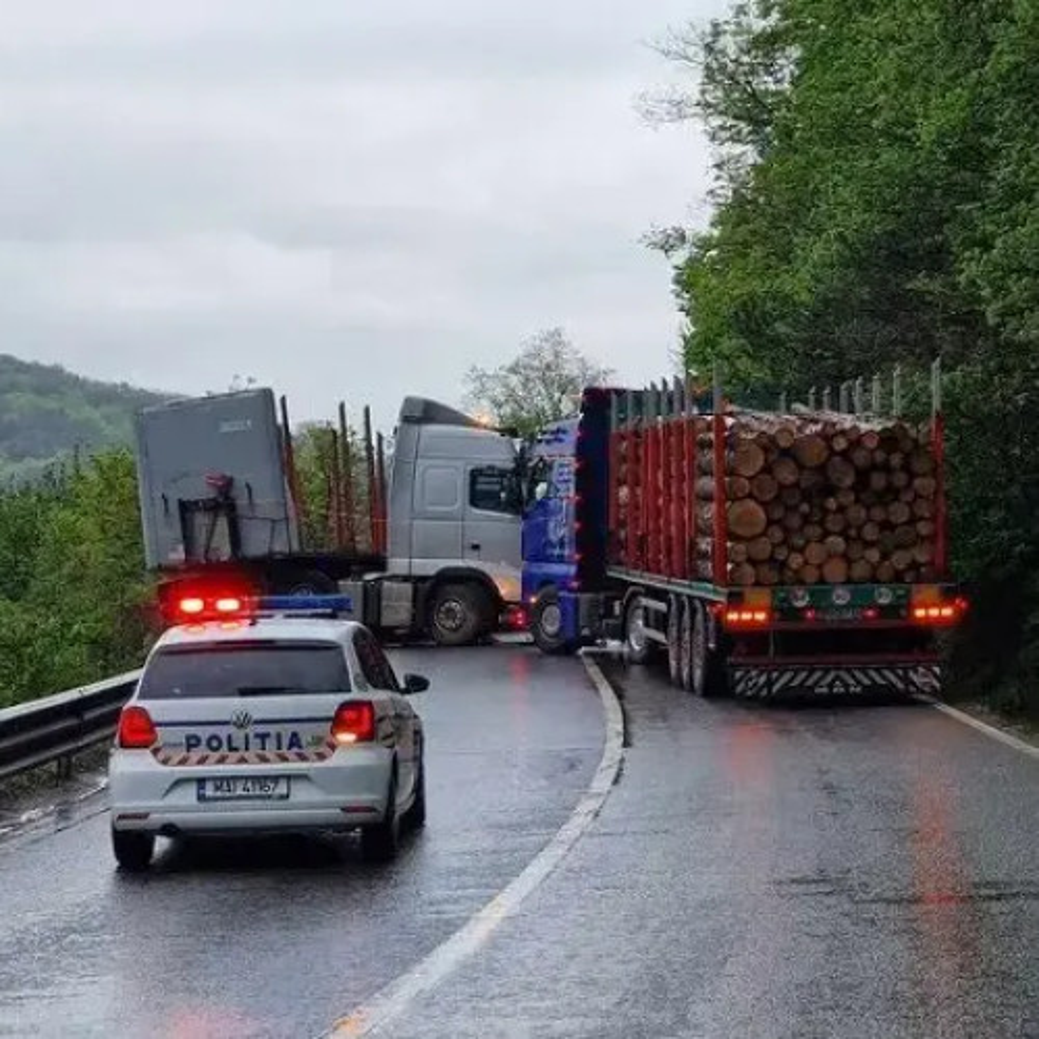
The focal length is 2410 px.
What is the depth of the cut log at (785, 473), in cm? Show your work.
Opposite edges: (785, 456), (785, 487)
Physical size ≈ 32.5 cm
Size in pixels = 487 - 456 = 31 px
Depth = focal length * physical size / size in pixels = 2410 * 32.5 / 31 = 2526.6 cm
